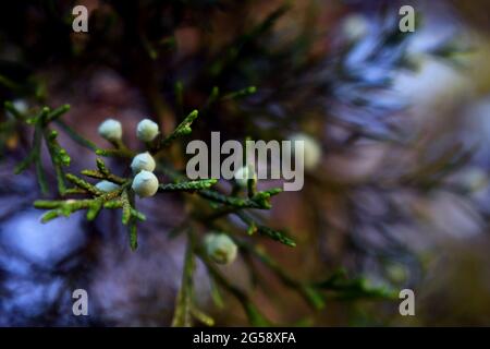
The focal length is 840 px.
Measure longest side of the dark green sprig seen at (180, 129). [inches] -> 0.5 in.
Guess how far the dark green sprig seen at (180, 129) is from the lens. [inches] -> 7.8 in.
